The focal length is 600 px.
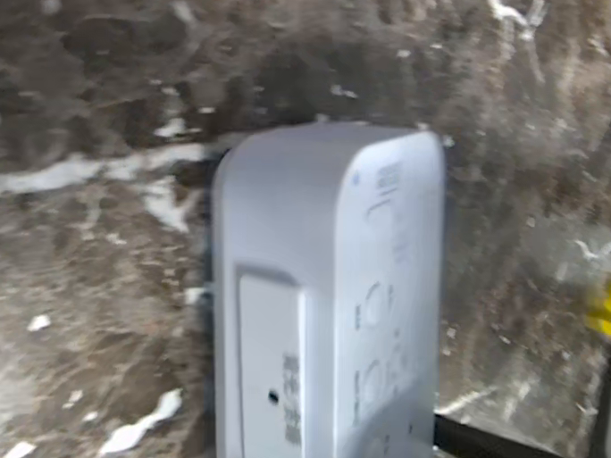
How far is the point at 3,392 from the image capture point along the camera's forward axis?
15.4 centimetres

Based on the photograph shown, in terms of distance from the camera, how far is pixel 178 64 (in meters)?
0.17

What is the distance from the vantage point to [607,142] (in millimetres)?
548

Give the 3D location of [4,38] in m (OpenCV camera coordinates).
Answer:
(-0.072, -0.042, 0.131)

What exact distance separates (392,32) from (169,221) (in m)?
0.13

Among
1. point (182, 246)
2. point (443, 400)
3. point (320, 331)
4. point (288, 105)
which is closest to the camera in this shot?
point (320, 331)

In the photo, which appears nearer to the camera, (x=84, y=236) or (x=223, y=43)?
(x=84, y=236)

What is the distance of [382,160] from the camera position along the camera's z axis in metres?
0.18

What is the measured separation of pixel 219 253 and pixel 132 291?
0.03 metres

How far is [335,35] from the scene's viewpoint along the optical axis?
22.9 centimetres

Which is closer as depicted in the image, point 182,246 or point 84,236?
point 84,236

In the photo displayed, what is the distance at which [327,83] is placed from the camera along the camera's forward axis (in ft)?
0.76

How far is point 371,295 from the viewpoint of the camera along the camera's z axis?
18.0cm

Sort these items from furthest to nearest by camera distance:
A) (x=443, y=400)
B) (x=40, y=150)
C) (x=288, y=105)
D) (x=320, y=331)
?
(x=443, y=400) > (x=288, y=105) > (x=320, y=331) > (x=40, y=150)

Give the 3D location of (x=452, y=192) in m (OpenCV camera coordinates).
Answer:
(0.076, -0.020, 0.334)

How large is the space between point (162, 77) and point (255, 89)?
0.04 m

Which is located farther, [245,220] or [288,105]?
[288,105]

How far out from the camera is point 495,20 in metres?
0.33

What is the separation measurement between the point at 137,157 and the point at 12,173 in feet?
0.12

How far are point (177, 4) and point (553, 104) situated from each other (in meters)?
0.33

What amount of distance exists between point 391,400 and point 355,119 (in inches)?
4.18

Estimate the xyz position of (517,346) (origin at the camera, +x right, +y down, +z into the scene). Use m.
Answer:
(0.149, 0.077, 0.470)

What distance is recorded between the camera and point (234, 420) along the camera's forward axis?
18.9 centimetres
